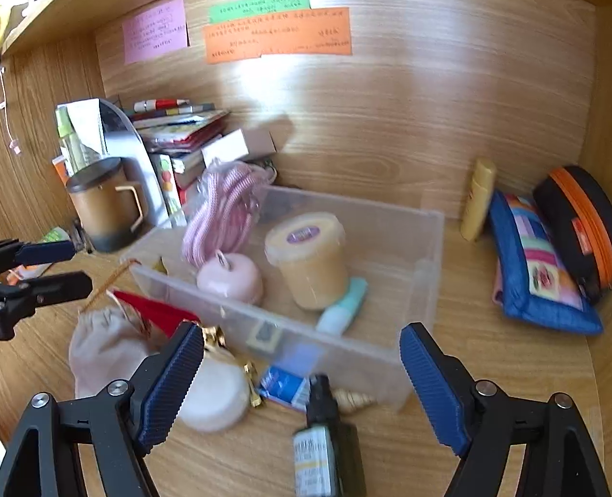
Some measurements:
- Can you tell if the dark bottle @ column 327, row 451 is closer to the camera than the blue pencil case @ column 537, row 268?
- Yes.
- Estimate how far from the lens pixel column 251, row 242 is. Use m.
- Maybe 0.367 m.
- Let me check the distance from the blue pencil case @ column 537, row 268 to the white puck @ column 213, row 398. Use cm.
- Approximately 28.7 cm.
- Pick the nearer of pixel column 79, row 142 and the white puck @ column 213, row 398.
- the white puck @ column 213, row 398
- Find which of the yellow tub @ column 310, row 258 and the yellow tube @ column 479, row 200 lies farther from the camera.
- That would be the yellow tube.
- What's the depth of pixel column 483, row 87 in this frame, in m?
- It's about 0.268 m away.
